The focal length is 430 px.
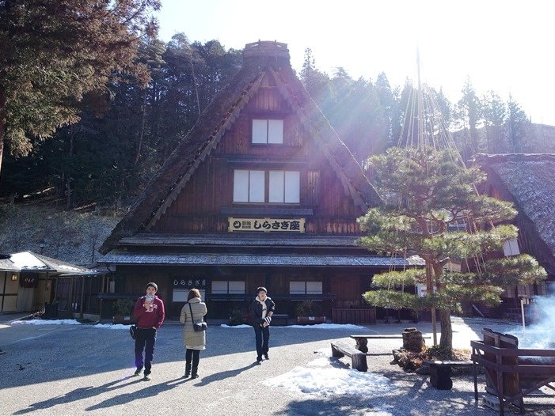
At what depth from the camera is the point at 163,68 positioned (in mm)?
37828

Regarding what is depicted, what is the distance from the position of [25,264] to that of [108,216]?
38.9 ft

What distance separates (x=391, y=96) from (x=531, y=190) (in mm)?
26938

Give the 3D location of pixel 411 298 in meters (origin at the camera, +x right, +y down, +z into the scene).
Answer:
(2.46, 1.67, 7.89)

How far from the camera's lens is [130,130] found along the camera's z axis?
114ft

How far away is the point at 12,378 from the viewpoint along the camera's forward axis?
23.9ft

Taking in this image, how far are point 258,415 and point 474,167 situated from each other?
643cm

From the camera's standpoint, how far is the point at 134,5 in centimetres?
1137

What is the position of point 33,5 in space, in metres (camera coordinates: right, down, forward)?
(-5.49, -4.57, 9.59)

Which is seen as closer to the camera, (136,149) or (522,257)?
(522,257)

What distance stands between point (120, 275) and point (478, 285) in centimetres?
1287

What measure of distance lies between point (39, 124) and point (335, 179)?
11169mm

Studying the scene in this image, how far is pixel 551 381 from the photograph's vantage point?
561cm

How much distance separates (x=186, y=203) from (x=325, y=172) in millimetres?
6027

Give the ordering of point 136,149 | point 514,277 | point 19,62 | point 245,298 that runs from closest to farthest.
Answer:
1. point 514,277
2. point 19,62
3. point 245,298
4. point 136,149

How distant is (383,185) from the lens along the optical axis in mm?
8793

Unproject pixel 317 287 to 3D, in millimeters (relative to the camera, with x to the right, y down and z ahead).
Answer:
(1583, 3182, 17098)

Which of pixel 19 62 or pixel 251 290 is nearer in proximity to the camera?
pixel 19 62

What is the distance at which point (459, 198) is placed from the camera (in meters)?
8.15

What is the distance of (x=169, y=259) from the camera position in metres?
16.0

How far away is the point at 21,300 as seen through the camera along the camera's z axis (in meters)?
24.3

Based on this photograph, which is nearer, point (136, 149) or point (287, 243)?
point (287, 243)

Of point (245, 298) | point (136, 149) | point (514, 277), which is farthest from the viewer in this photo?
point (136, 149)
